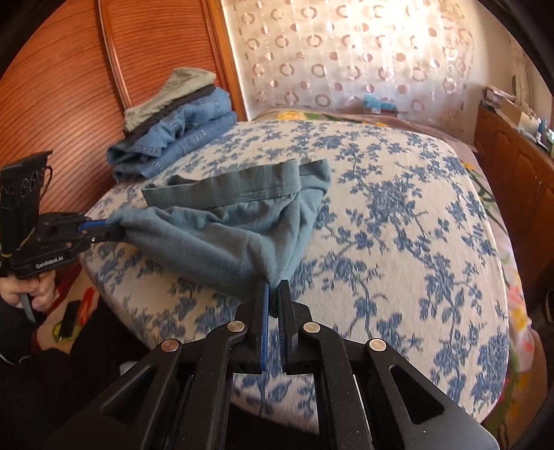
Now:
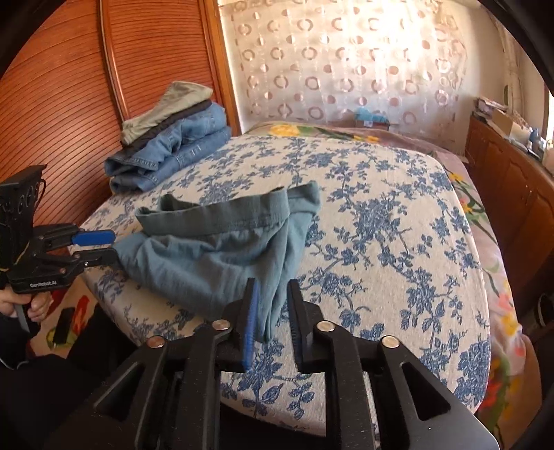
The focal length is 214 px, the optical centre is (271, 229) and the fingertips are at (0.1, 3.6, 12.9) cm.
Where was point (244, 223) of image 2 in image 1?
[253, 194]
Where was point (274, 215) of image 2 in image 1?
[286, 186]
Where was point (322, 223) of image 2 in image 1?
[333, 205]
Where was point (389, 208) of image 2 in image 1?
[403, 190]
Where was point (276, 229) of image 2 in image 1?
[288, 201]
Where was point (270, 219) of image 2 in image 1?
[282, 190]
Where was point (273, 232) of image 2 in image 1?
[285, 204]
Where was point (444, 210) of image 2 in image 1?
[459, 194]
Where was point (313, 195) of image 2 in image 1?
[323, 172]
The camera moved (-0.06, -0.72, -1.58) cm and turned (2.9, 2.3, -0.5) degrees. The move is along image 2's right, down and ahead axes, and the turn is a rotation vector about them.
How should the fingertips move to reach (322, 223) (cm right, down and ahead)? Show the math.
Same point in image 1: (333, 205)
Lens distortion: small
Corrected for the turn = (333, 205) rotated by (-2.9, -2.3, 0.5) degrees = (324, 217)
Disparity in y = 217 − 223 = -6 px, too small to triangulate
Estimated depth ≈ 24.2 cm
Right of the camera = (x − centre x) × depth / focal length = (322 − 271) × 24.2 / 214 = 5.8 cm
Down from the camera = (y − centre y) × depth / focal length = (223 − 229) × 24.2 / 214 = -0.7 cm
From the fingertips = (right, down, depth) − fingertips = (5.8, -0.7, 24.2) − (0.1, 3.6, 12.9) = (5.7, -4.3, 11.3) cm
Would closing now pinch that exact spot? no
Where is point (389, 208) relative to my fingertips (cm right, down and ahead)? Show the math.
Same point in image 1: (403, 190)
Lens distortion: too large to triangulate
Estimated depth ≈ 24.5 cm
Right of the camera ≈ 15.2 cm
Down from the camera ≈ -2.8 cm
From the fingertips = (right, down, depth) − fingertips = (15.2, -2.8, 24.5) − (0.1, 3.6, 12.9) = (15.1, -6.4, 11.6) cm
Would closing now pinch that exact spot? no
